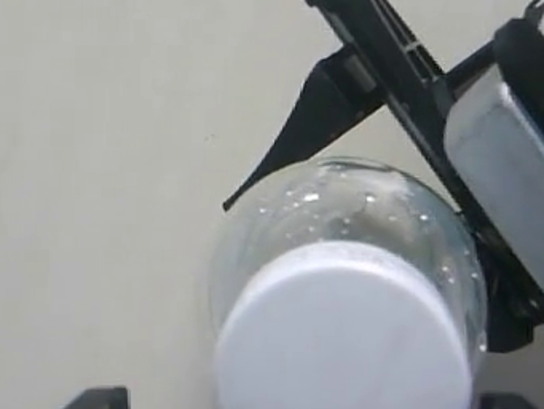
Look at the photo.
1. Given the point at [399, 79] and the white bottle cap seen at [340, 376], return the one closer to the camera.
the white bottle cap seen at [340, 376]
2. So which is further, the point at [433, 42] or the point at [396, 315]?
the point at [433, 42]
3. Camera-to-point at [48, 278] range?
38.1 cm
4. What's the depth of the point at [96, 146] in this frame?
39.1 cm
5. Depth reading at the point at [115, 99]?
39.4 cm
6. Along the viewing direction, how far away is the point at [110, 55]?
40.0 cm
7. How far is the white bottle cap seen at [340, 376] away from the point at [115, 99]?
29.6 cm
